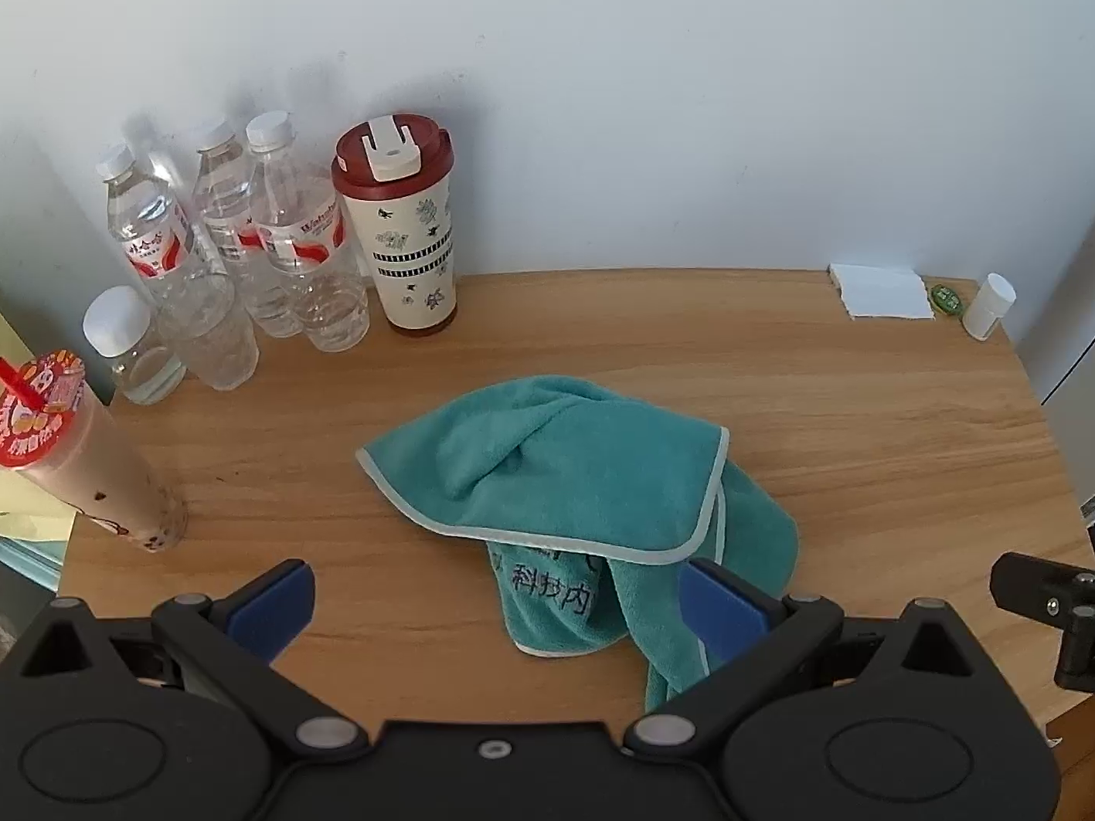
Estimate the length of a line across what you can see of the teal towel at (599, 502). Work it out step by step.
Physical size ≈ 17.0 cm
Opposite edges: (499, 591), (696, 419)
Size in pixels = √((696 - 499)² + (591 - 419)²) = 262 px
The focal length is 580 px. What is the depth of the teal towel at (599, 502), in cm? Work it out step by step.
Depth = focal length · physical size / size in pixels = 580 · 17.0 / 262 = 37.6 cm
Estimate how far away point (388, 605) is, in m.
0.376
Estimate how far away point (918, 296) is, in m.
0.492
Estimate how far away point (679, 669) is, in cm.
30.7
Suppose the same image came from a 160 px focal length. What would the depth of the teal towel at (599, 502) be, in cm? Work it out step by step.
Depth = focal length · physical size / size in pixels = 160 · 17.0 / 262 = 10.4 cm
